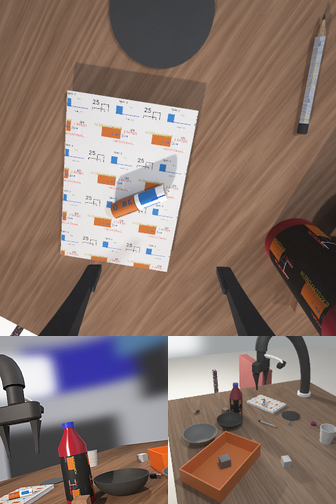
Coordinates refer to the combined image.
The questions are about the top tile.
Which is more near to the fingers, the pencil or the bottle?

bottle

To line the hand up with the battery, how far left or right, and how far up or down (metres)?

0.022 left, 0.004 up

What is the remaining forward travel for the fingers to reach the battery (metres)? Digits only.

0.099

